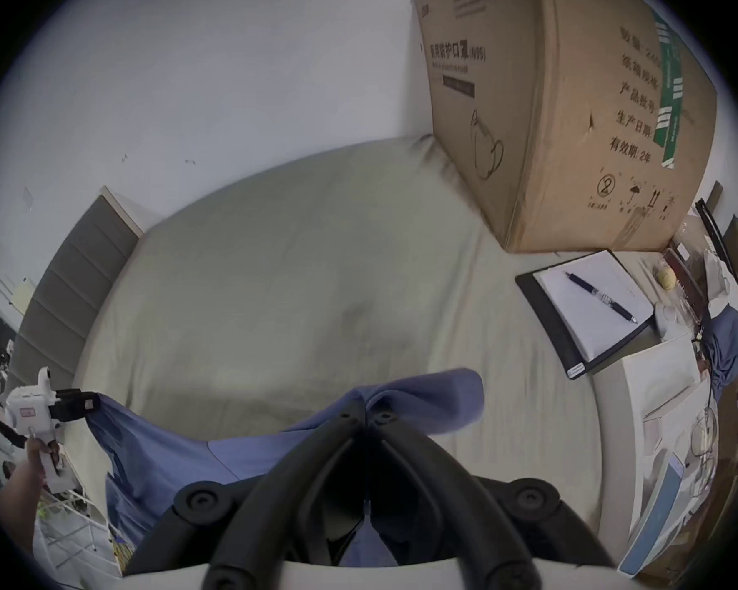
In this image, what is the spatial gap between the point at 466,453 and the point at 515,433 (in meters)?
0.06

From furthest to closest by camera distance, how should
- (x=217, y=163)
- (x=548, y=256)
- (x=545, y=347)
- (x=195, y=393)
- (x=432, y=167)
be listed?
1. (x=217, y=163)
2. (x=432, y=167)
3. (x=548, y=256)
4. (x=195, y=393)
5. (x=545, y=347)

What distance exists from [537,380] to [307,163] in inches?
31.71

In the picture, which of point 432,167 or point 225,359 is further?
point 432,167

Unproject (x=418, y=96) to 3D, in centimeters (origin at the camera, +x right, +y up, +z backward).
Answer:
(16.3, 64.7, -58.8)

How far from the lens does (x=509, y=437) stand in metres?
0.20

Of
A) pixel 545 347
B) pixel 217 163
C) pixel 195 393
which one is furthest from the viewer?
pixel 217 163

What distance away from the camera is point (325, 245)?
1.358 ft

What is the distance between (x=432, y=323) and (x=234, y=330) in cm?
30.6

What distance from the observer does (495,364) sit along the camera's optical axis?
247 mm

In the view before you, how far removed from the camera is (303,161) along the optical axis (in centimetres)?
70.3

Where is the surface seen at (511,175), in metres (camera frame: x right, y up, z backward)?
(0.204, 0.172, -0.273)

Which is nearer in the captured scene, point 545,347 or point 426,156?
point 545,347

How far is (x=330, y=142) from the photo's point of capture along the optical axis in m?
0.72

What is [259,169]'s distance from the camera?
77.1 cm

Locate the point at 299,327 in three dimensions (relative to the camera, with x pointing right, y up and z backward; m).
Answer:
(-0.098, -0.046, -0.326)

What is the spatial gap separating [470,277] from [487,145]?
23.7cm

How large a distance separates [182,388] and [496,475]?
1.544 ft

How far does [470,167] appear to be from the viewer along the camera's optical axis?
0.43 m

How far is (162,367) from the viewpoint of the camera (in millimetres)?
331

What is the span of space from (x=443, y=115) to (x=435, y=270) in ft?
1.64

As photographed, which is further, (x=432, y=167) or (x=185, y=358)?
(x=432, y=167)

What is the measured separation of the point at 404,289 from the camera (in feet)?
1.08
